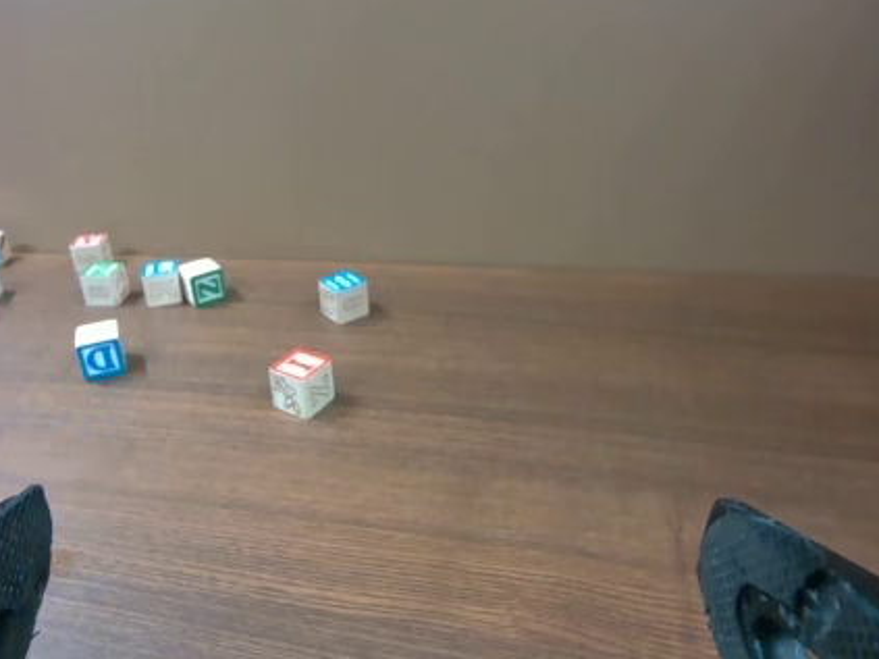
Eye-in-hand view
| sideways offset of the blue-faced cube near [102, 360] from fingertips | 20 cm left |
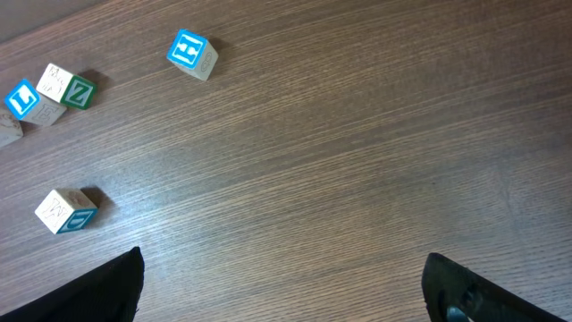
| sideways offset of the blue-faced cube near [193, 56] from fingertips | 8 cm left |
